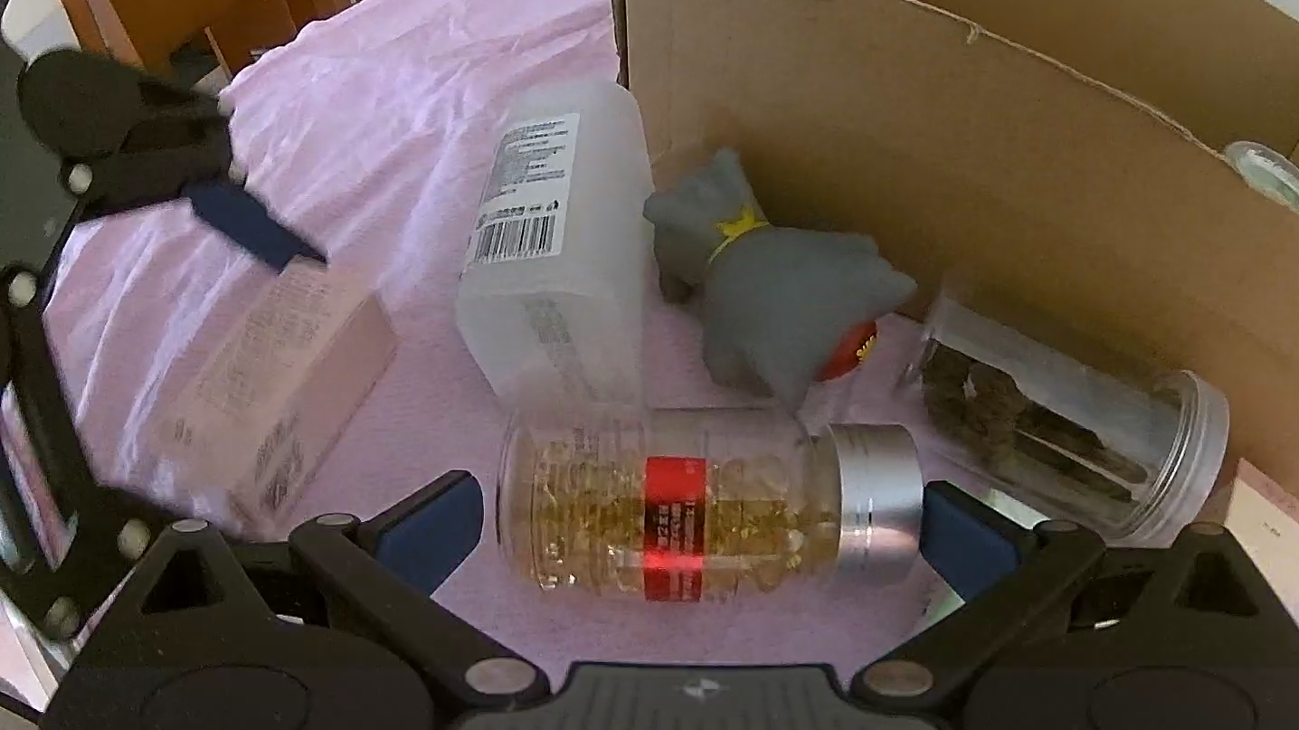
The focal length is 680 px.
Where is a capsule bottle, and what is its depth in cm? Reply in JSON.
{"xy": [695, 506], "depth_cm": 13.3}
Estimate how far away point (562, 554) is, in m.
0.134
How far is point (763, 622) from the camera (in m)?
0.156
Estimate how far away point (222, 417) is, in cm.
15.0
